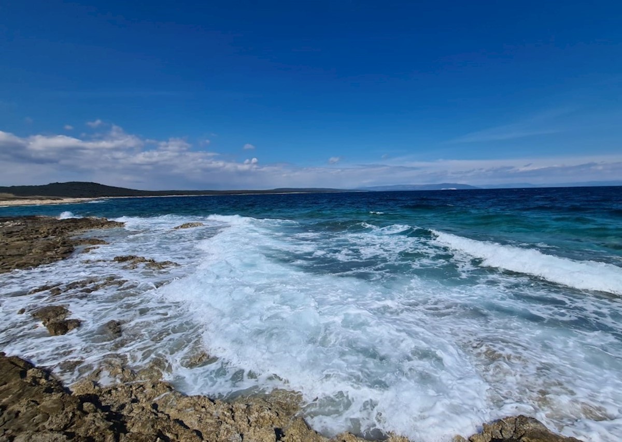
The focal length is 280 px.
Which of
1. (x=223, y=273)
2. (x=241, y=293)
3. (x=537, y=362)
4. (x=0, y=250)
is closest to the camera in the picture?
(x=537, y=362)

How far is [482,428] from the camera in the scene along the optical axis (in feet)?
10.4

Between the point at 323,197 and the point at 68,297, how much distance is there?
2705 inches

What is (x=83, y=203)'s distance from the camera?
2234 inches

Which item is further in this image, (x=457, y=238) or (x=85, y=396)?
(x=457, y=238)

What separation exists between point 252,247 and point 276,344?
8.36 m

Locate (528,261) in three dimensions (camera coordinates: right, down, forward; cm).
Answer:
(733, 135, 952)

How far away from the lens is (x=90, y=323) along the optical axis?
5.61m

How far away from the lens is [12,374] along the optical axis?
3.83 metres

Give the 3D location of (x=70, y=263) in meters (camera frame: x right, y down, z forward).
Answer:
(-8.63, 1.54, 10.14)

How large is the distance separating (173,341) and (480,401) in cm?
475

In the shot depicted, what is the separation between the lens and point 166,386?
148 inches

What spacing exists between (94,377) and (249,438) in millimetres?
2581

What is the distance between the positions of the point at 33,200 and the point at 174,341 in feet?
246

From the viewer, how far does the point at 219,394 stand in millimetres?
3674

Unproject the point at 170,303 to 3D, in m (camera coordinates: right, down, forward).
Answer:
(-3.32, 1.94, 6.66)

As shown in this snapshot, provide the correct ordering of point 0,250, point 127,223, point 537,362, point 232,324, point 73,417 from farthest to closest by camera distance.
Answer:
point 127,223, point 0,250, point 232,324, point 537,362, point 73,417

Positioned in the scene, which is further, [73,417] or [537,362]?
[537,362]

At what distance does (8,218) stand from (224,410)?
34.8 metres

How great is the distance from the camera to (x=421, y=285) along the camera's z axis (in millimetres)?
7930

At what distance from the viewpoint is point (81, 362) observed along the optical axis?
4309mm

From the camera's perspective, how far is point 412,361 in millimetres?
4395

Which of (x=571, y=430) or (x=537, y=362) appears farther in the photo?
(x=537, y=362)
